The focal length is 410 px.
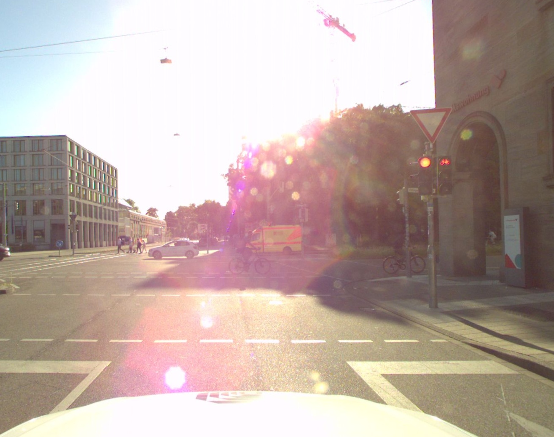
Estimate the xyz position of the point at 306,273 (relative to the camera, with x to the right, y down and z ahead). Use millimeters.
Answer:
(1127, 2348, 17910)

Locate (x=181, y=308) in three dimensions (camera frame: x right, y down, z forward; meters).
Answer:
(-2.16, 1.99, 8.80)

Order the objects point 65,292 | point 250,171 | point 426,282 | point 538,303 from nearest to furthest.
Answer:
point 538,303 < point 65,292 < point 426,282 < point 250,171

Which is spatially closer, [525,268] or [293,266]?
[525,268]

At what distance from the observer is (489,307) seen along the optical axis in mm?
8652

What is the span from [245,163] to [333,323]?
45.2 metres

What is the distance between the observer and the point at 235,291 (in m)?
11.9

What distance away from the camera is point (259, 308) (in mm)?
9036

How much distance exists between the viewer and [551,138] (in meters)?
10.3

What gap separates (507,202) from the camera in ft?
38.9

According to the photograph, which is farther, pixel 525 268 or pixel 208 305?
pixel 525 268

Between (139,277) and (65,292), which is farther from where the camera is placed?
(139,277)

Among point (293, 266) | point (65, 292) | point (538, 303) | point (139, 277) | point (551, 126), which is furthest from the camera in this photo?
point (293, 266)

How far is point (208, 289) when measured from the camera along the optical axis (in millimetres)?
12224

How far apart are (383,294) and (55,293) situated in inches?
360

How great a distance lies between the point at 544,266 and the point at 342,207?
34.3 meters

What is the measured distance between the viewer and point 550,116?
10372mm

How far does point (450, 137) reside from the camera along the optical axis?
1461 cm

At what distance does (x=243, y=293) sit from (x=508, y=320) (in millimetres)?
6346

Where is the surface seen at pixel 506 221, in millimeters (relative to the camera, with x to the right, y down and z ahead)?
(5699, 107, 11318)

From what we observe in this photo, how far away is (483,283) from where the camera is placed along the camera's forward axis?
11867mm

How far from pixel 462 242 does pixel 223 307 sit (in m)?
9.07

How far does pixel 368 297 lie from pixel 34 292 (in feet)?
30.7
